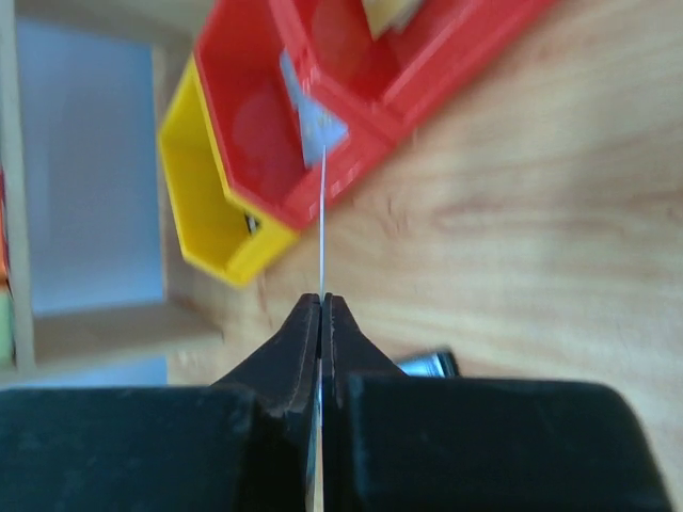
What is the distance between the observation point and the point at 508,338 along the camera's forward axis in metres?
0.263

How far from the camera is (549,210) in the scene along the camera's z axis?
241 millimetres

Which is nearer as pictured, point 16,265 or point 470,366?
point 470,366

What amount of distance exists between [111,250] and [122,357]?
0.965 feet

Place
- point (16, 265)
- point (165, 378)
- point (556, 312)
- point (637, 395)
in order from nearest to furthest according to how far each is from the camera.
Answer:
point (637, 395)
point (556, 312)
point (16, 265)
point (165, 378)

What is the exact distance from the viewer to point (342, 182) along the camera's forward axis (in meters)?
0.319

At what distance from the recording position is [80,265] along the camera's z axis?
2.280ft

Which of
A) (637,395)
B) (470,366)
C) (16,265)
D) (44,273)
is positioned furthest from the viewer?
(44,273)

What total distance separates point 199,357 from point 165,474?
634 mm

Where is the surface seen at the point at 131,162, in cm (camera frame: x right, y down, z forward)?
(-34.3, -15.2, 72.8)

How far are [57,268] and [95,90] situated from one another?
285 millimetres

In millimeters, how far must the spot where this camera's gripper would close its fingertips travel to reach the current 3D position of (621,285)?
158

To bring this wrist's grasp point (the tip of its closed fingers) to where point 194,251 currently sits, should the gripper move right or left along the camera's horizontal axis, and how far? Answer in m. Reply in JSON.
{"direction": "left", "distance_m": 0.129}

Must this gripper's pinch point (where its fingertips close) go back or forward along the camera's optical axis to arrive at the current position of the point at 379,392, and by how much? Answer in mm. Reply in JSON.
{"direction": "back", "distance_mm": 115}

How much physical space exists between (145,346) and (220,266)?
153 mm

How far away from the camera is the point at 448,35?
230mm

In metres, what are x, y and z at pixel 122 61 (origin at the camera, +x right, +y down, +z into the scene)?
(-0.353, -0.313, 0.713)

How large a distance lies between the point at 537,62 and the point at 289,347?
21.9 cm

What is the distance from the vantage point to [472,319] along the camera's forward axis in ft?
0.923

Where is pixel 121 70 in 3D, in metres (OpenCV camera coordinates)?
(-0.355, -0.298, 0.713)

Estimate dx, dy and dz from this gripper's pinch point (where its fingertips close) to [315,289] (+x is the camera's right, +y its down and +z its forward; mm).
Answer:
(-10, 12, 255)

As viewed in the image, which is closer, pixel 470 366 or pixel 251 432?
pixel 251 432

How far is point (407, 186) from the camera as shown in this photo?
315 millimetres

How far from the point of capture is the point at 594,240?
22.5 centimetres

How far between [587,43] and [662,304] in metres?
0.126

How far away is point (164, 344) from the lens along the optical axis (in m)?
0.519
